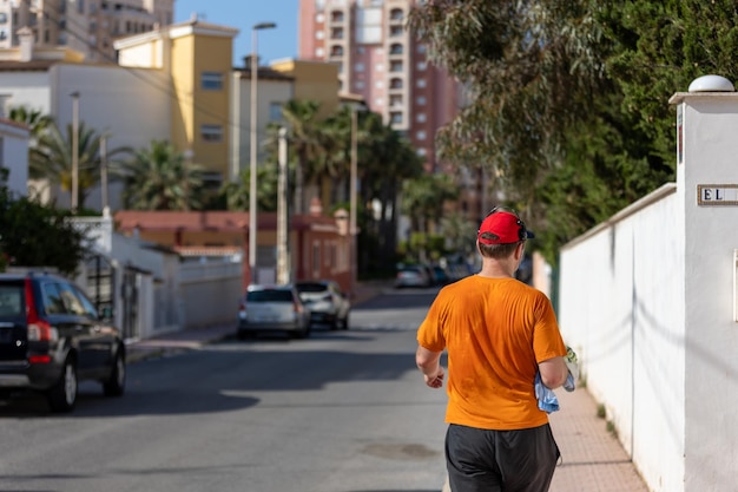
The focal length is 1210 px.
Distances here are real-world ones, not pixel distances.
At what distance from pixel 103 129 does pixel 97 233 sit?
41.6 m

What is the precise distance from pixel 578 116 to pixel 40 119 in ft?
174

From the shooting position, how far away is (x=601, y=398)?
13945mm

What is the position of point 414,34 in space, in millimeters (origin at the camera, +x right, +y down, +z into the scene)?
(591, -2746, 15797)

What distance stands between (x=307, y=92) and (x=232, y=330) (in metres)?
41.9

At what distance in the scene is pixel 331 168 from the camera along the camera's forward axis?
71.9 metres

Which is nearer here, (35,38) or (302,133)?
(35,38)

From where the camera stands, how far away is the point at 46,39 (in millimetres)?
70250

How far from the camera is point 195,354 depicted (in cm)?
2661

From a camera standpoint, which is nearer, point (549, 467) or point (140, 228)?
point (549, 467)

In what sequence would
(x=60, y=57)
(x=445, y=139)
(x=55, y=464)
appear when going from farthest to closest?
1. (x=60, y=57)
2. (x=445, y=139)
3. (x=55, y=464)

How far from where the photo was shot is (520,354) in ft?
16.9

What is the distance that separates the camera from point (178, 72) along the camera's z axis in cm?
7394

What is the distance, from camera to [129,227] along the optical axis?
5672cm

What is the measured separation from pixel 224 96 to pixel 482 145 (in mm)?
59769

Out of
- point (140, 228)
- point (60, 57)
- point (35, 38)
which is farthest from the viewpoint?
point (60, 57)

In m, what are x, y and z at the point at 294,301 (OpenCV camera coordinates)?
(-1.98, 1.46, 32.09)

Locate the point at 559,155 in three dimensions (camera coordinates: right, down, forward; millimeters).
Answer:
(2529, -1206, 16125)

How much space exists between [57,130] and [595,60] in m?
53.7

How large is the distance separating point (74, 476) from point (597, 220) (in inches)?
432

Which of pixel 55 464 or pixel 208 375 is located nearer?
pixel 55 464

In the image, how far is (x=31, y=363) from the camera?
547 inches

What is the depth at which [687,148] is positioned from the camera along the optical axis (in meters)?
7.14
